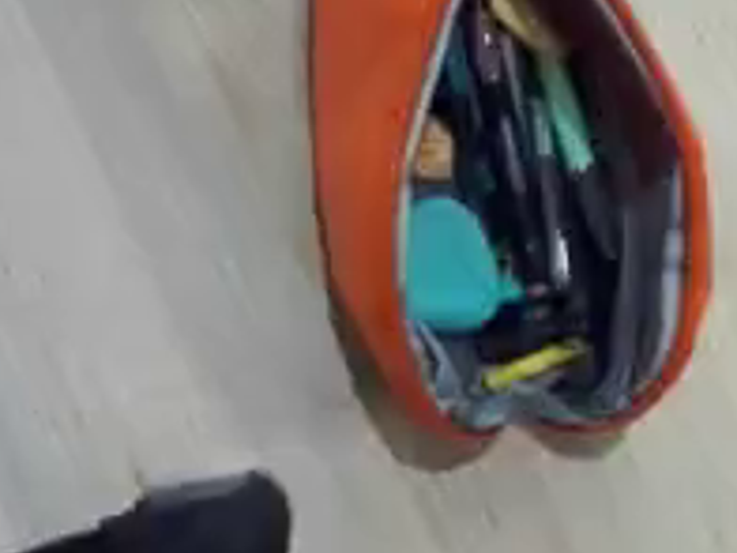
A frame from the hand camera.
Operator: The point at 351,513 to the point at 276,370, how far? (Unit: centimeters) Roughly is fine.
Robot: Roughly 5 centimeters in a straight line.
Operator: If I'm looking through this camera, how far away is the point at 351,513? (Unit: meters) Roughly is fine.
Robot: Somewhere near 0.45 meters.
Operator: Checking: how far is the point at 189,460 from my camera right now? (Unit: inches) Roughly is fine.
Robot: Close to 18 inches.
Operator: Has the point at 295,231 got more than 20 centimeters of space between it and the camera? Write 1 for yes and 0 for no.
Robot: 1
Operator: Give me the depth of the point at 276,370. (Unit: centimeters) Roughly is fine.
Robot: Estimated at 46 centimeters.
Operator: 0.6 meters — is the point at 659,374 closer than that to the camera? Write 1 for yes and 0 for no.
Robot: 1
